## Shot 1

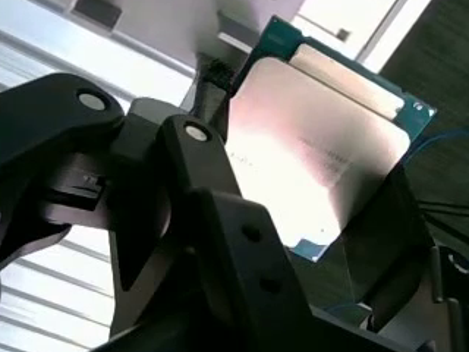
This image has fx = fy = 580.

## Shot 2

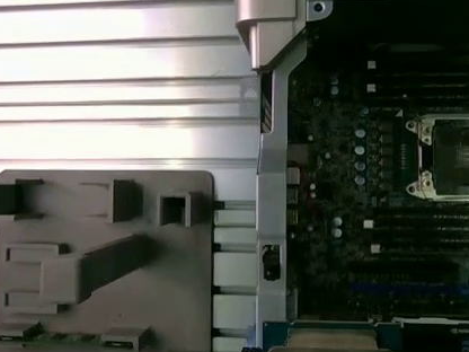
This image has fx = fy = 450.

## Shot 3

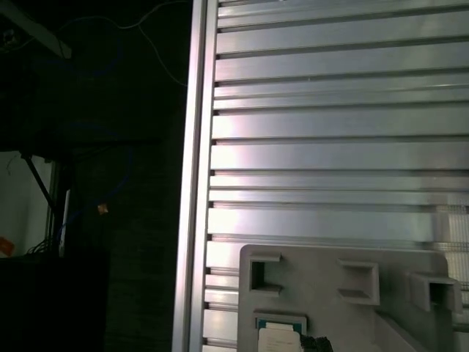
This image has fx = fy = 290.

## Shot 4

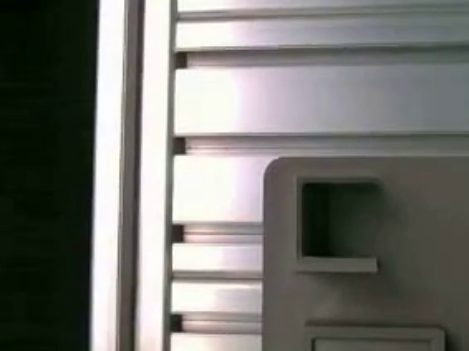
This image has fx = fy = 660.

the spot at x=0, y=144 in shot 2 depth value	18.2 in
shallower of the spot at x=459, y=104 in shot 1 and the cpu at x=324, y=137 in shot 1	The cpu at x=324, y=137 in shot 1
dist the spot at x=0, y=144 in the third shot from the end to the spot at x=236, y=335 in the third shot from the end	11.8 in
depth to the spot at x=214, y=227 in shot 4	11.5 in
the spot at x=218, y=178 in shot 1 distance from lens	4.1 in
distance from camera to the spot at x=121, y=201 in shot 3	49.9 in
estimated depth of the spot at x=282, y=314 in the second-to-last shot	12.8 in
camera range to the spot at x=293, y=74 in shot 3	13.7 in
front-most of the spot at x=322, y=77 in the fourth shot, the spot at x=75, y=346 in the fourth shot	The spot at x=322, y=77 in the fourth shot
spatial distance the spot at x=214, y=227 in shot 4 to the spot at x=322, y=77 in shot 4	3.2 in
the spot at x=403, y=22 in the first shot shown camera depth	16.3 in
